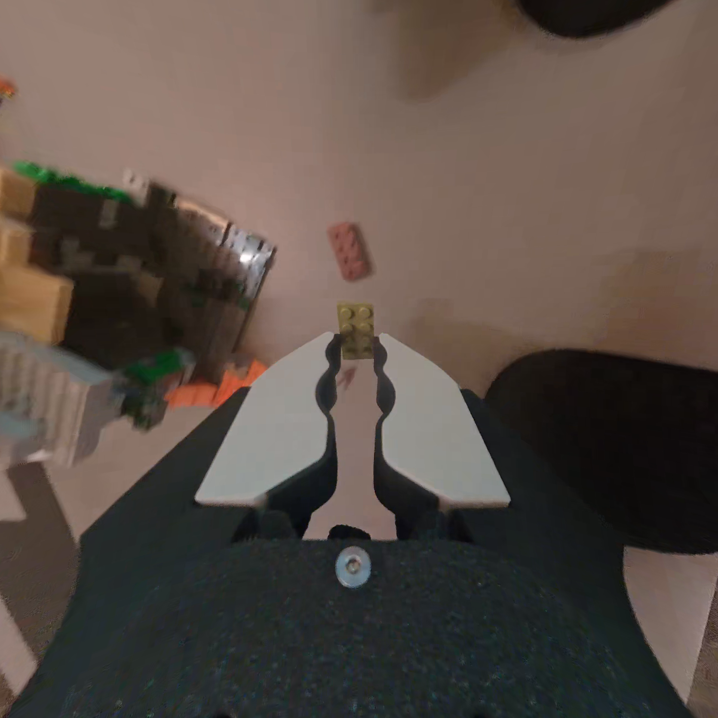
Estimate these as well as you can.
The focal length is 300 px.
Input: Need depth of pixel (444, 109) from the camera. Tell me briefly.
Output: Depth: 6.7 inches.
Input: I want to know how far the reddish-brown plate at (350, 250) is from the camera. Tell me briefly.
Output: Looks like 7.4 inches.
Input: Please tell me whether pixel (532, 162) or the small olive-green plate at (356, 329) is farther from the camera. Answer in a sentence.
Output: Pixel (532, 162) is deeper.
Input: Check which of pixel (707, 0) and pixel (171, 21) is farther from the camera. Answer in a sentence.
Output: Pixel (171, 21), it's more distant.
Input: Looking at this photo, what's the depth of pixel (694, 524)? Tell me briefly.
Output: About 7.7 inches from the camera.
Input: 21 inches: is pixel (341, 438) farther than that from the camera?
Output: no
